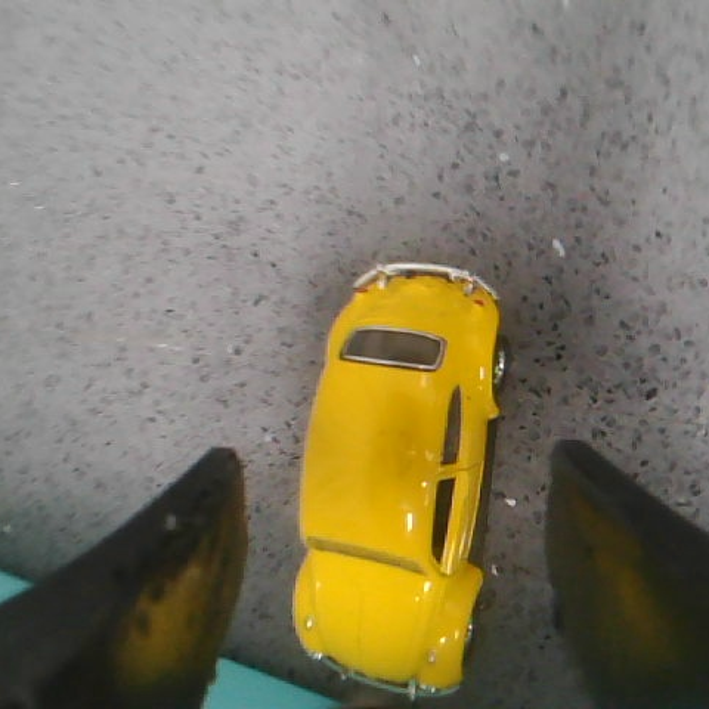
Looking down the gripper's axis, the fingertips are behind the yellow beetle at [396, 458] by 5.0 centimetres.
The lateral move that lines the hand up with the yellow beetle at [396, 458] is 0.3 centimetres to the right.
